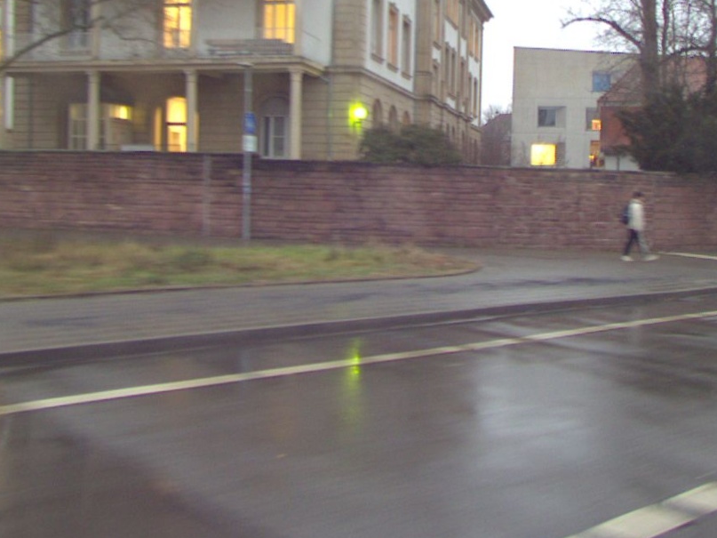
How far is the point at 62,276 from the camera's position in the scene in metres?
12.8

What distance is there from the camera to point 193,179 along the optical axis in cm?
2436

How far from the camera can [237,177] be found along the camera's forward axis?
2424 centimetres

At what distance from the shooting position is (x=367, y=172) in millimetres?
24082

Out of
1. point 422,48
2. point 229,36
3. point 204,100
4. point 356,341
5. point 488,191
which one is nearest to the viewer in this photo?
point 356,341

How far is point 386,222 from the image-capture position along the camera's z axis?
24.3 metres

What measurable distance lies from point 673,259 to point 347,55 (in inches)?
704

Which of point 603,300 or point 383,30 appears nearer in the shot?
point 603,300

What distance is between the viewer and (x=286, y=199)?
24201 millimetres

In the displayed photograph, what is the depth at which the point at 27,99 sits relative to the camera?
1578 inches

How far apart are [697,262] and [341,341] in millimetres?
14622

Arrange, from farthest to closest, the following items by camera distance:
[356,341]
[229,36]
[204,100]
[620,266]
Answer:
[204,100] > [229,36] > [620,266] > [356,341]

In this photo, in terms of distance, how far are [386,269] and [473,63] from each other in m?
52.8

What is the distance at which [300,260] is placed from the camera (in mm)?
16591

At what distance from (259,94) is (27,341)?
1162 inches

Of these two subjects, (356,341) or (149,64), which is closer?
(356,341)

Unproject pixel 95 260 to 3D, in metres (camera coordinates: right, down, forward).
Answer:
(-4.32, -0.15, 14.59)

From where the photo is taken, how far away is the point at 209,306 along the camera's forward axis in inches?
445

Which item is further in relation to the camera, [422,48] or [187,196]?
[422,48]

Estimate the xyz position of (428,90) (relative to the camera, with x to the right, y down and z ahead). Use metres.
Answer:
(3.75, -9.16, 46.47)

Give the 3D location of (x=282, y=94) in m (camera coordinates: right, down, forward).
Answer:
(-3.26, -7.13, 37.23)

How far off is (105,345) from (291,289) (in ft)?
14.8

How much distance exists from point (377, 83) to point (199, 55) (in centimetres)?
784
